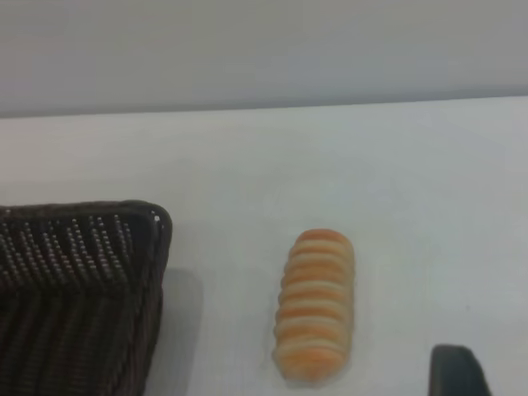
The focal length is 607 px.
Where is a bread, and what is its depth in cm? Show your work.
Location: (314, 303)
Edges: (311, 384), (320, 229)
Size in pixels = sqrt((320 - 311)**2 + (384 - 229)**2) = 155 px
Real size ~ 13.8 cm
Depth = focal length * real size / size in pixels = 607 * 13.8 / 155 = 54.0 cm
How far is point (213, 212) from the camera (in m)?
0.63
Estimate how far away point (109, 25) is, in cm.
69.4
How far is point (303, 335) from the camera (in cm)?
47.8
